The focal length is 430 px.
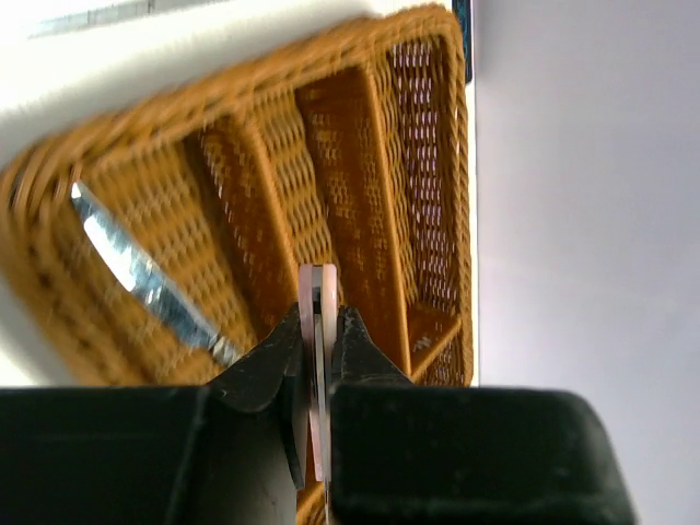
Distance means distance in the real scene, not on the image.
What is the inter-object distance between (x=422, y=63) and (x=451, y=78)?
0.076ft

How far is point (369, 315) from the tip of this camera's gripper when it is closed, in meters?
0.202

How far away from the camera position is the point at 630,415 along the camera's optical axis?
1.760ft

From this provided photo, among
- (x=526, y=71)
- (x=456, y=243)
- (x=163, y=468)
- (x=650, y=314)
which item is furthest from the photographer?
(x=650, y=314)

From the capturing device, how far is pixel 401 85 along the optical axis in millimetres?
324

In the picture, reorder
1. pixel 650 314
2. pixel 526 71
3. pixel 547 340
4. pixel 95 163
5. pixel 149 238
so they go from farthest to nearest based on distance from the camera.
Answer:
pixel 547 340
pixel 650 314
pixel 526 71
pixel 149 238
pixel 95 163

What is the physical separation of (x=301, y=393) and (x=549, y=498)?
0.260 ft

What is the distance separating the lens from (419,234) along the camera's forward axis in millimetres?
392

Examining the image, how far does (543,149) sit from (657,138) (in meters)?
0.097

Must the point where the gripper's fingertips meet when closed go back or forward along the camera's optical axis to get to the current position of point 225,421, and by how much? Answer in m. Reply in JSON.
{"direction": "back", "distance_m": 0.102}

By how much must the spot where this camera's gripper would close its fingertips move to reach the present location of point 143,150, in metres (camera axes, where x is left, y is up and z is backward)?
(0.067, 0.059, -0.007)

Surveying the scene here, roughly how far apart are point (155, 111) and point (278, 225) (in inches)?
2.99

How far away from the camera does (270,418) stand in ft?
0.237

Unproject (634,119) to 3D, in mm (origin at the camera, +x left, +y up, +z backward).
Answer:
(-256, 128, -370)

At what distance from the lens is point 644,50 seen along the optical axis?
0.341 meters

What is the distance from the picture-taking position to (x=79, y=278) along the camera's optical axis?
197mm

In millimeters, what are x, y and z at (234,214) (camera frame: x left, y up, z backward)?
(59, 28, -235)

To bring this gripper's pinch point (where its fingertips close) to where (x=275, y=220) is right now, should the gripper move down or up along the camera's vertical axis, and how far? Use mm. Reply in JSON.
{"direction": "up", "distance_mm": 39}

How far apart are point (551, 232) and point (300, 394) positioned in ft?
1.487

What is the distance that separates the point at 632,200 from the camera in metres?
0.405

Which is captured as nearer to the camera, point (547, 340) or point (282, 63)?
point (282, 63)

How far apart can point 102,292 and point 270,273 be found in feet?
0.275

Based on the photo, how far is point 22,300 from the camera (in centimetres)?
13.8

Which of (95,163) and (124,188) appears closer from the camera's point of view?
(95,163)

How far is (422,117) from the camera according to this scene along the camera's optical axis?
32.9 centimetres

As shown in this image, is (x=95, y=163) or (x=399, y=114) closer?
(x=95, y=163)

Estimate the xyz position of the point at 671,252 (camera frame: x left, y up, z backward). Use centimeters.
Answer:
(-31.6, 1.4, -40.7)
